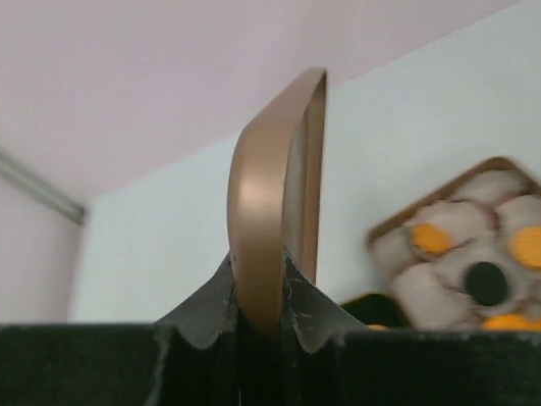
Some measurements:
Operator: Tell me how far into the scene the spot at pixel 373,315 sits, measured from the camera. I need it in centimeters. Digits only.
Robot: 45.7
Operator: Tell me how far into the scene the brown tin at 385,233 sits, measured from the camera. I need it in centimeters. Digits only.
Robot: 46.9
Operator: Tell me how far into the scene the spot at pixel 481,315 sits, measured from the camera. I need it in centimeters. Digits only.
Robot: 39.6
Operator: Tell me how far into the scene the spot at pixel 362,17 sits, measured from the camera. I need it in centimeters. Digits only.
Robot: 59.5
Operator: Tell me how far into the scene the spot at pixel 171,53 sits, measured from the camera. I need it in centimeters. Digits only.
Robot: 59.4
